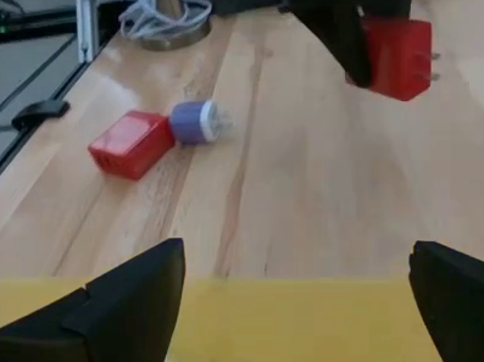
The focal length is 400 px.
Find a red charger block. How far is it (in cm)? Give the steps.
Location: (137, 140)
Edge pixels: (103, 171), (166, 117)
Size in pixels = √((166 − 103)² + (171 − 117)²) = 83 px
Real size ≈ 6.8 cm
Depth = focal length × real size ÷ size in pixels = 400 × 6.8 ÷ 83 = 32.8 cm
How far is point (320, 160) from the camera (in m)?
0.30
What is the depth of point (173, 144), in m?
0.34
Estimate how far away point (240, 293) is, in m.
0.16
